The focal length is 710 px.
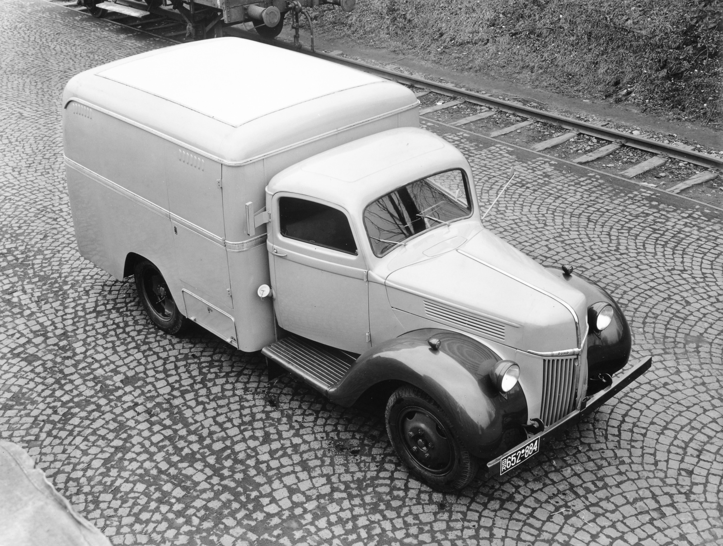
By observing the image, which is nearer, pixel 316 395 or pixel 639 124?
pixel 316 395

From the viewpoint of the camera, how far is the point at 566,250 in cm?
783

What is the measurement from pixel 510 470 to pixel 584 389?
848mm

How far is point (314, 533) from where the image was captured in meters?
4.66

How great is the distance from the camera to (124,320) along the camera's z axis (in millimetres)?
6941

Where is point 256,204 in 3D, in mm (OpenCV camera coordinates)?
(-790, -515, 5367)

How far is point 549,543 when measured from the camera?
4555mm

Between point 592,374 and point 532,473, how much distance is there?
2.87 ft

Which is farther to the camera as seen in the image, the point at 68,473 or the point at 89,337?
the point at 89,337

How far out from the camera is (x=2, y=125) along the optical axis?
36.5 ft

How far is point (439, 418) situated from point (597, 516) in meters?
1.26

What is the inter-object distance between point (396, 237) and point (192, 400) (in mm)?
2217

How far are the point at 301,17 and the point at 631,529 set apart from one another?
1465cm

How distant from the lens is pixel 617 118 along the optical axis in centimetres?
1118

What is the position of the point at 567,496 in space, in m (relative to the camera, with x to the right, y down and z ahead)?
(1.42, 1.53, 4.91)

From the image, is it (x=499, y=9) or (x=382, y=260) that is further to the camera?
(x=499, y=9)

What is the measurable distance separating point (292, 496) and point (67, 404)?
2.18m

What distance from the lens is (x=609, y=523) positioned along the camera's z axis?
4688mm

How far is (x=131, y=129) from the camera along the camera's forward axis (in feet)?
19.3

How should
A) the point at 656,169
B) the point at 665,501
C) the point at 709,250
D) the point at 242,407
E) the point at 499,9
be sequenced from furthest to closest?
the point at 499,9 > the point at 656,169 > the point at 709,250 > the point at 242,407 > the point at 665,501

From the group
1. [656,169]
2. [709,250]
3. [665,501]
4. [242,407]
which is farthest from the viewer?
[656,169]

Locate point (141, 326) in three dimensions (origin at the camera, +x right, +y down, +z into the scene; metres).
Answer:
(-2.11, 0.51, 6.86)

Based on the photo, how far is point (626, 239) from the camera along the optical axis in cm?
806
